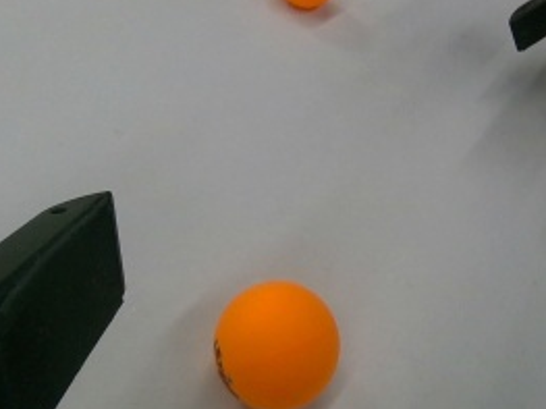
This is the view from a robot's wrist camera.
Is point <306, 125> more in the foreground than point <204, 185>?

nope

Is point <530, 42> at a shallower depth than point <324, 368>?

nope

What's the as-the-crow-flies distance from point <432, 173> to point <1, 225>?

Approximately 7.7 inches.

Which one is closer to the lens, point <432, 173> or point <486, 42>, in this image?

Point <432, 173> is nearer.

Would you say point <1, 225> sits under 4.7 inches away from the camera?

nope

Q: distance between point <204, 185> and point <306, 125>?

Somewhere around 2.6 inches.

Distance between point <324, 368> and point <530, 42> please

I get 9.4 inches.

